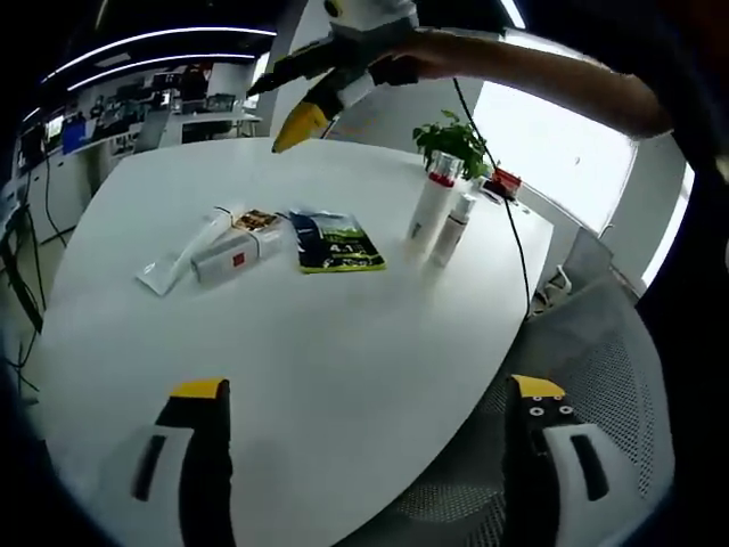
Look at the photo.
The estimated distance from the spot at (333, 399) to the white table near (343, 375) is 26 mm.
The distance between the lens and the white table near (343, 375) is 195 mm.
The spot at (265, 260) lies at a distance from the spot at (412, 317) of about 193 mm.
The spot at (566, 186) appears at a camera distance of 1637 mm.
